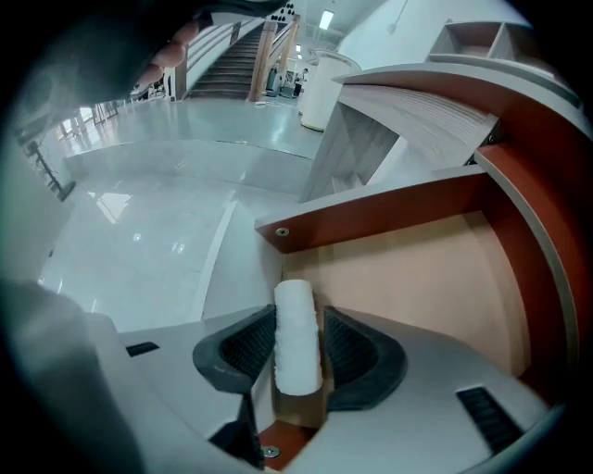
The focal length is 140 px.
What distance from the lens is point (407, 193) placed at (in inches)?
3.24

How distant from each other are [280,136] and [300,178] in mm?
365

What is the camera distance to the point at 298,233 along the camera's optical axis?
0.415ft

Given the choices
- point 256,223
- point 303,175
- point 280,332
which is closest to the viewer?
point 280,332

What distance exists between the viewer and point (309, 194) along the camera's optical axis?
34.07 inches

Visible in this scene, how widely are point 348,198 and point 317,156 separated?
0.693 metres

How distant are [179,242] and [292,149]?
2.609ft

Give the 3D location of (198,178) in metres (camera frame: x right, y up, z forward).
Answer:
(-0.676, 0.411, 0.791)

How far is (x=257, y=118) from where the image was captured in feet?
3.385

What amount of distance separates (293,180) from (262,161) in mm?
220

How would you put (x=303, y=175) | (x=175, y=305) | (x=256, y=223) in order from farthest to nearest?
(x=303, y=175), (x=175, y=305), (x=256, y=223)

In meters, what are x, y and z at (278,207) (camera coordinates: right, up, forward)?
(-0.120, 0.187, 0.832)

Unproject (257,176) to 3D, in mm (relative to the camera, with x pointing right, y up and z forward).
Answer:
(-260, 395, 824)

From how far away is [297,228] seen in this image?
120mm

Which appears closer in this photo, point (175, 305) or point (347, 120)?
point (175, 305)

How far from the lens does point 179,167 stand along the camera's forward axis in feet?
2.307

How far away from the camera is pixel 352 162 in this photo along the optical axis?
0.664m

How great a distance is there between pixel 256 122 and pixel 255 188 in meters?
0.644

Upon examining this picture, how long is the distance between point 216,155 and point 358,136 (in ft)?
2.559

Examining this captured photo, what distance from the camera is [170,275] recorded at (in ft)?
1.488

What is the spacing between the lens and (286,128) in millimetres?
1008

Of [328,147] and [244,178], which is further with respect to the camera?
[244,178]

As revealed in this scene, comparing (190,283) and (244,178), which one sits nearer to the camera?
(190,283)
